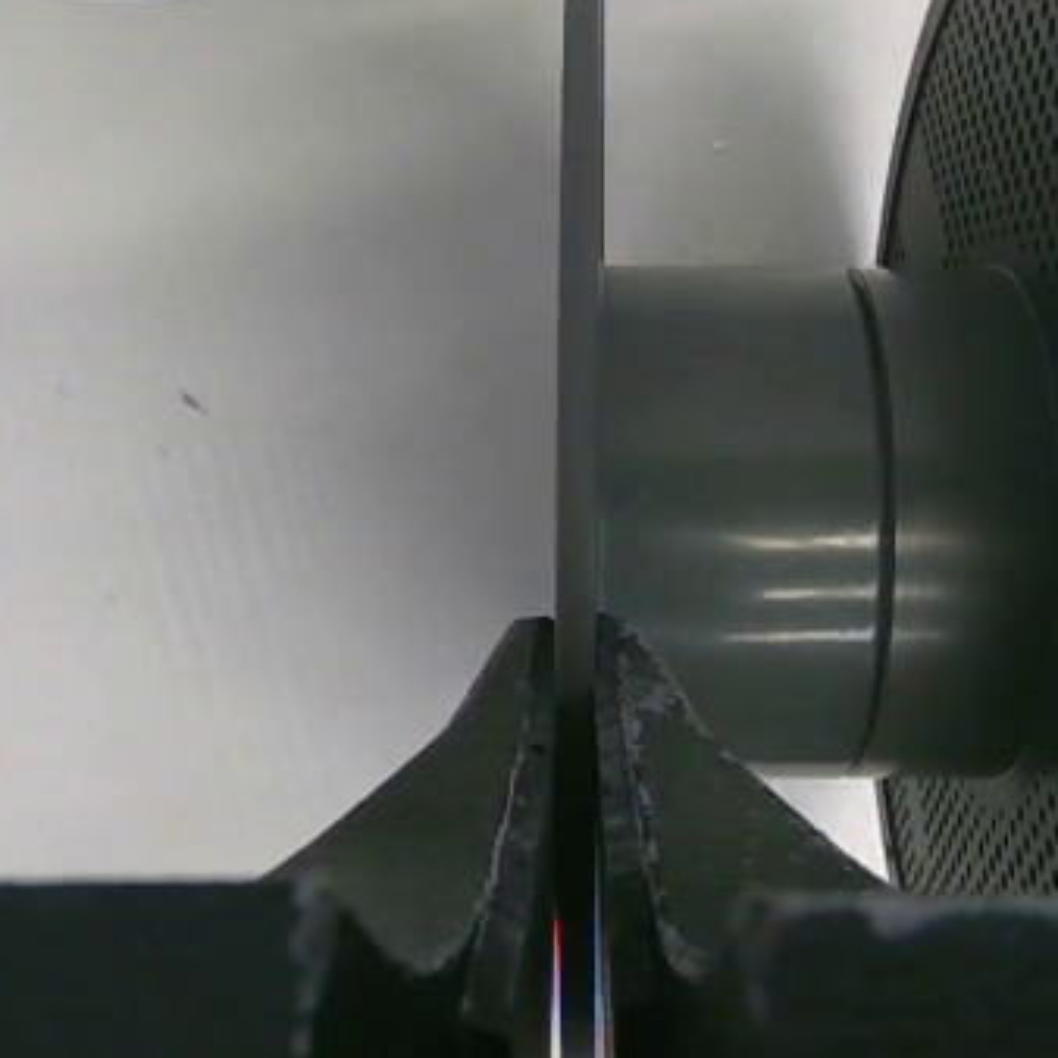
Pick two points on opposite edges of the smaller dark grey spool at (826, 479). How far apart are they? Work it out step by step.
Physical span ≈ 7.0 cm
Endpoints: (824, 771), (829, 270)
Apparent span = sqrt((829 - 824)^2 + (771 - 270)^2) = 501 px
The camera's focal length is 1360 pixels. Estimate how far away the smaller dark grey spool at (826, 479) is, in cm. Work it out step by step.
Depth = focal length * physical span / apparent span = 1360 * 7.0 / 501 = 19.0 cm
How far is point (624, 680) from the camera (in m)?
0.119
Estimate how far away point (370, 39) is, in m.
0.310
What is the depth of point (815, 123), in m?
0.311
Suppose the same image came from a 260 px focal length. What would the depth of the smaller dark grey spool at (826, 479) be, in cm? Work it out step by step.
Depth = focal length * physical span / apparent span = 260 * 7.0 / 501 = 3.6 cm
